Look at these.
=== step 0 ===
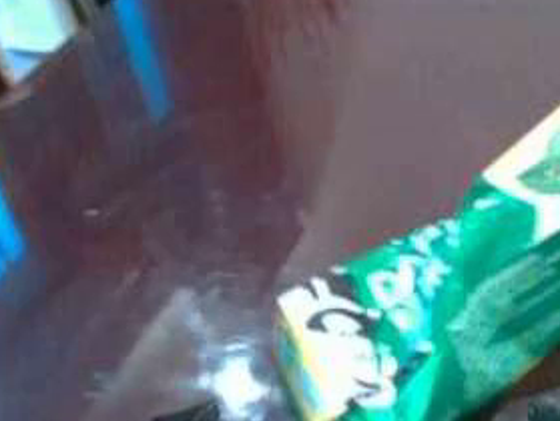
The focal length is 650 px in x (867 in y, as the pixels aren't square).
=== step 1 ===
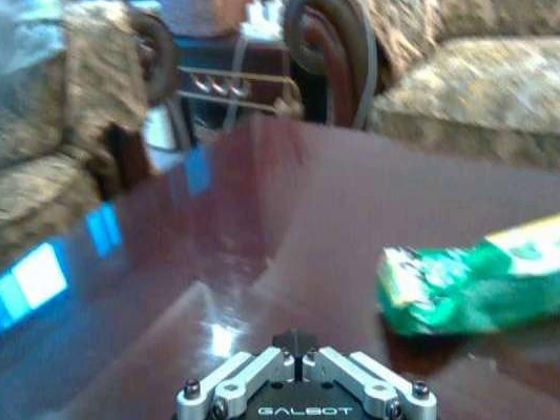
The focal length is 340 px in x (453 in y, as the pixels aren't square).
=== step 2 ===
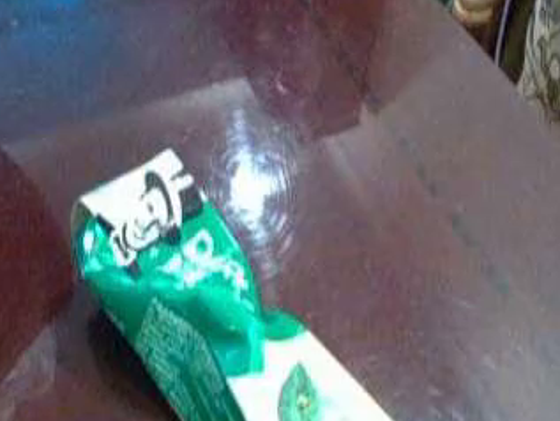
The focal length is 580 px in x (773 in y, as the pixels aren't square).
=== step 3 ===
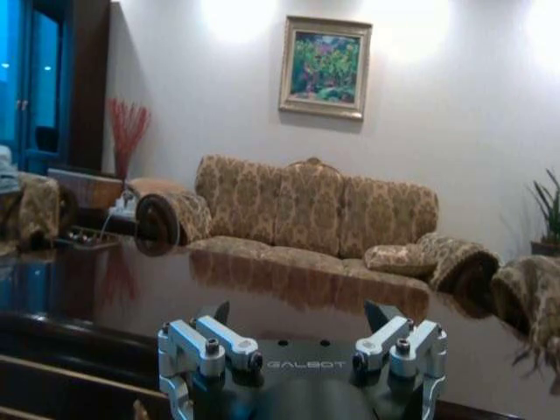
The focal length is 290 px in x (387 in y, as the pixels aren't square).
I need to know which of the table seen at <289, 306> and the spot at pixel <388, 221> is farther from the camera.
The spot at pixel <388, 221>.
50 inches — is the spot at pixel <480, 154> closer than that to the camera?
No.
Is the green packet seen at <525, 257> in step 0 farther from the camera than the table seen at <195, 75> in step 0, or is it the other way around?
The table.
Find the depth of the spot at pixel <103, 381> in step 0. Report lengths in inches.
12.3 inches.
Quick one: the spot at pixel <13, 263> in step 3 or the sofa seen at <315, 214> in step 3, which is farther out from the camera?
The sofa seen at <315, 214> in step 3.
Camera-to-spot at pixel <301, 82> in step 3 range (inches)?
106.2 inches.
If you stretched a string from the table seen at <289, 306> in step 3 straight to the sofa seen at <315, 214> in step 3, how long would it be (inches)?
61.2 inches.
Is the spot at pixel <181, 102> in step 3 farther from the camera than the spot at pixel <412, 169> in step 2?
Yes.
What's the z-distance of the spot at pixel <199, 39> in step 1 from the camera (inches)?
60.7 inches.
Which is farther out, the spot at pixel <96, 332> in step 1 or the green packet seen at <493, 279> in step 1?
The spot at pixel <96, 332> in step 1.
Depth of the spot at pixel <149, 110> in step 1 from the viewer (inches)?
39.1 inches.
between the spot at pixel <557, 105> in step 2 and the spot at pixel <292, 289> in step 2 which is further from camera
The spot at pixel <557, 105> in step 2.
